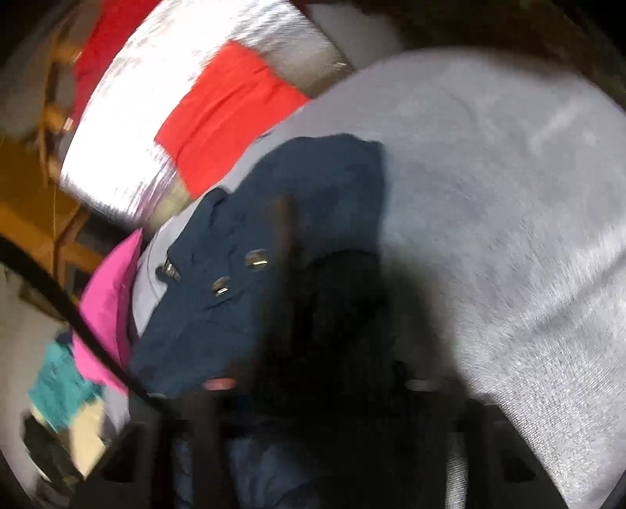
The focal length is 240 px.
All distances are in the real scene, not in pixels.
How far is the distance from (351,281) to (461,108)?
185mm

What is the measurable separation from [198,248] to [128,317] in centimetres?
37.8

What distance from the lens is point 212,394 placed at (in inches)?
2.97

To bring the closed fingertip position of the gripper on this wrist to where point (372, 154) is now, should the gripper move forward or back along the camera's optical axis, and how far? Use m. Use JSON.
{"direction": "forward", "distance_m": 0.022}

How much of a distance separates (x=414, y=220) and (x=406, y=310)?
0.187ft

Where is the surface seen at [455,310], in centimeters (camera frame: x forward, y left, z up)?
(10.2, -6.7, -1.7)

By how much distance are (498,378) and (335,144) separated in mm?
175

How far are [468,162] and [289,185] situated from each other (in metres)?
0.130

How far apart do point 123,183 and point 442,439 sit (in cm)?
101.9

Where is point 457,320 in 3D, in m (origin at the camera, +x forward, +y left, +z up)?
(0.099, -0.067, -0.021)

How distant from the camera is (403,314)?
0.120 m

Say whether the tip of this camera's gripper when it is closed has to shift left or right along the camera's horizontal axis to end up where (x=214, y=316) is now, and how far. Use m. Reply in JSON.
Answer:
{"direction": "left", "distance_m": 0.072}

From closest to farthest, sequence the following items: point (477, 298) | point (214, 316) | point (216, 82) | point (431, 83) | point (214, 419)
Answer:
point (214, 419) → point (477, 298) → point (214, 316) → point (431, 83) → point (216, 82)

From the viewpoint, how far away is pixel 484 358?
0.272ft

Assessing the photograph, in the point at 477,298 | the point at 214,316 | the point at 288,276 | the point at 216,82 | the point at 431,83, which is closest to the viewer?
the point at 477,298

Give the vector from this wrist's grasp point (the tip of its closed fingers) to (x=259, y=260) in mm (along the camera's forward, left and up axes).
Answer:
(16, 37, 46)

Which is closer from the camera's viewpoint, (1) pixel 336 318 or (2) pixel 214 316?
(1) pixel 336 318

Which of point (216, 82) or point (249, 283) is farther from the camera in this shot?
point (216, 82)

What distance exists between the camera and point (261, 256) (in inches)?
5.69

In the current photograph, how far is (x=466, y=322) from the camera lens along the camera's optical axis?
0.096 metres

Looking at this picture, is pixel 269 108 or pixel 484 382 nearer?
pixel 484 382

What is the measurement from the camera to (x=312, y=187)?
0.154m

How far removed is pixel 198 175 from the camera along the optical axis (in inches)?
20.92

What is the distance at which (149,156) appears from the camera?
0.598 metres

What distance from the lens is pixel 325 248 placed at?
135 mm

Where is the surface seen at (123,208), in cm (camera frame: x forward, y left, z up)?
(69.0, 75.9, 26.5)

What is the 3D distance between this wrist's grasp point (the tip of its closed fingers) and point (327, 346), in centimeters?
2.3
